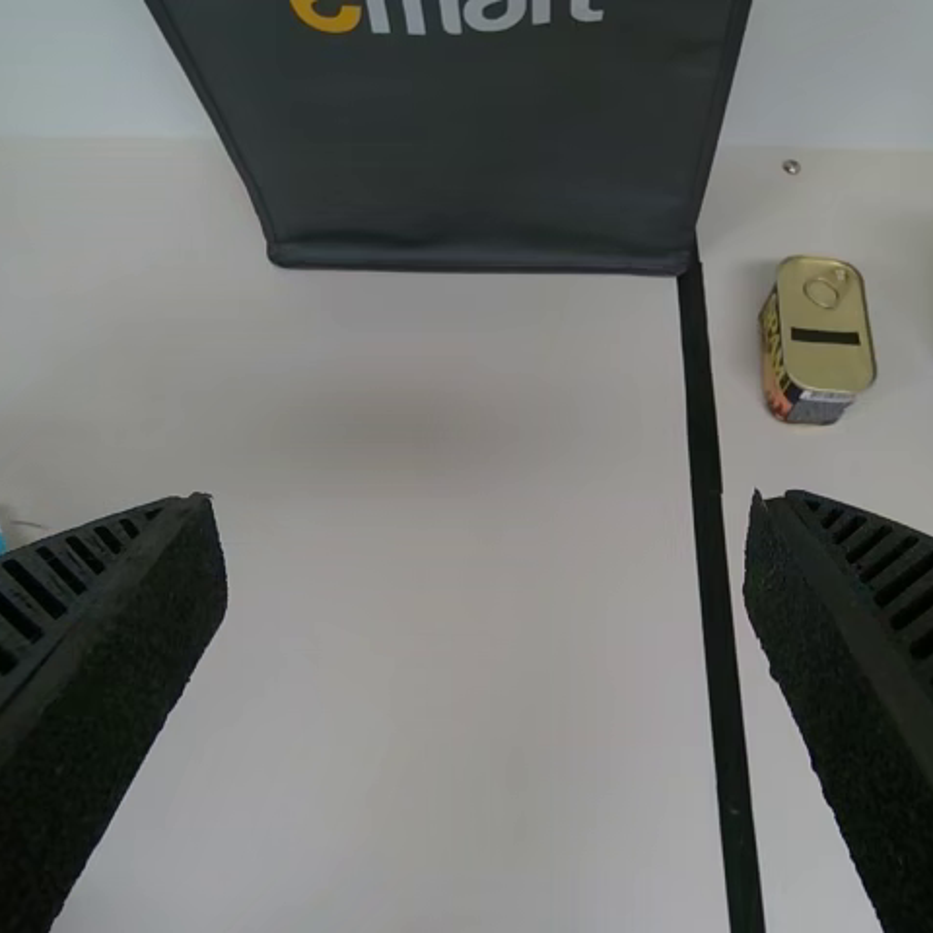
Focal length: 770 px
Q: Report the depth value at the Spam can at column 813, row 319.
[A] 47.5 cm [B] 18.0 cm [C] 29.3 cm [D] 77.1 cm
A: [A] 47.5 cm
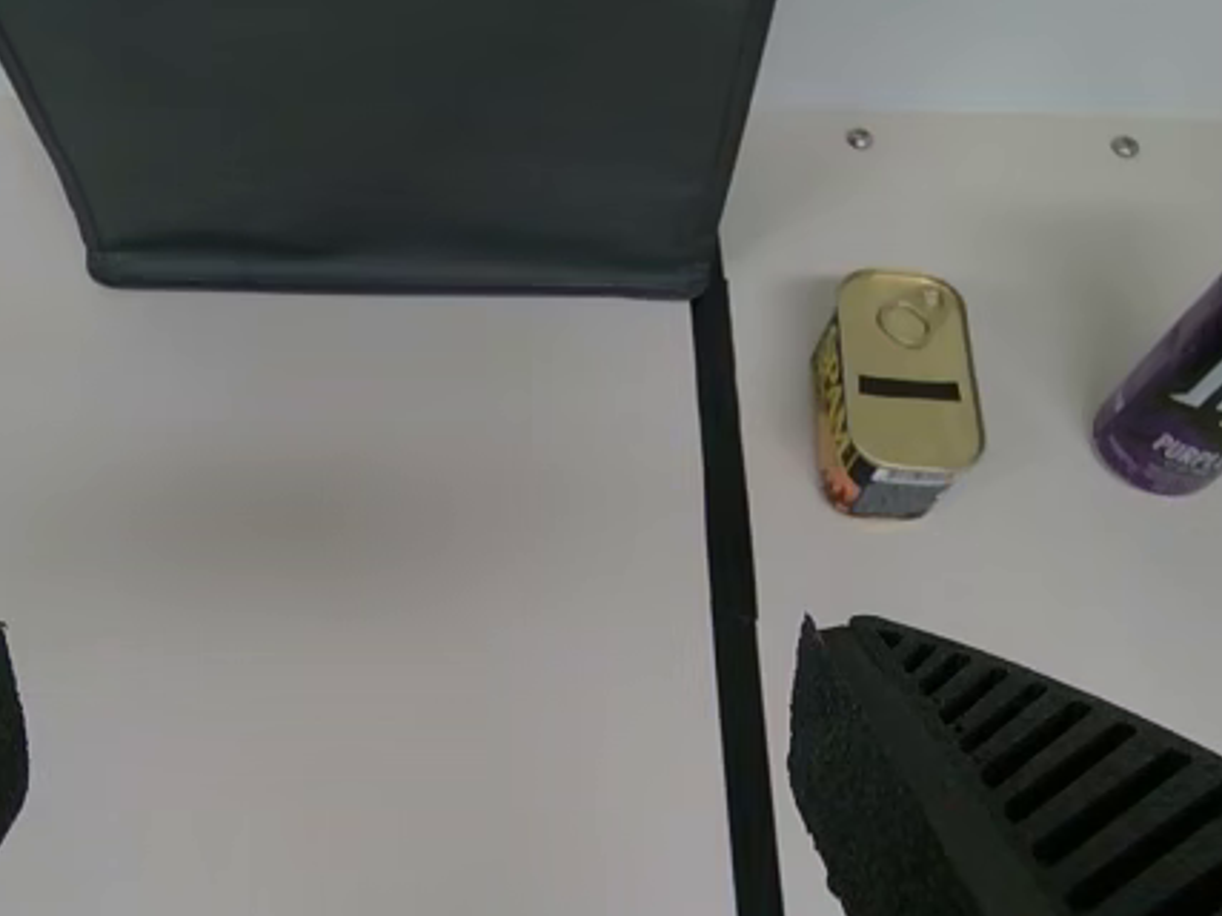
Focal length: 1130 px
Q: Report the depth value at the Spam can at column 891, row 364.
[A] 100.4 cm [B] 47.5 cm
A: [B] 47.5 cm
